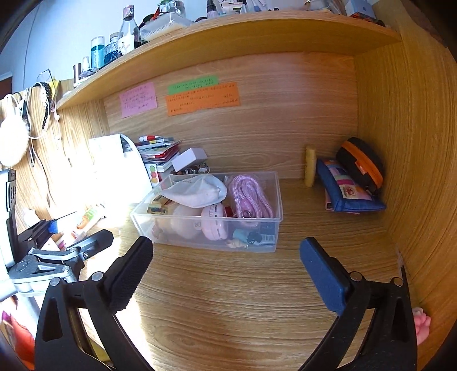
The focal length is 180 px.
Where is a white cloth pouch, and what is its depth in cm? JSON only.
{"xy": [197, 191], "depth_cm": 26.3}
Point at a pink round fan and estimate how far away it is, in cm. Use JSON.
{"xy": [214, 221], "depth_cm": 24.9}
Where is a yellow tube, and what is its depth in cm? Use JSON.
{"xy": [310, 167], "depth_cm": 38.7}
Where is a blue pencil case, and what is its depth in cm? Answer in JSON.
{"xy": [348, 191], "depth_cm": 27.1}
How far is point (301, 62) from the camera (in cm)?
31.2
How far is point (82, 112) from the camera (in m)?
0.383
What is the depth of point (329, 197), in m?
0.304
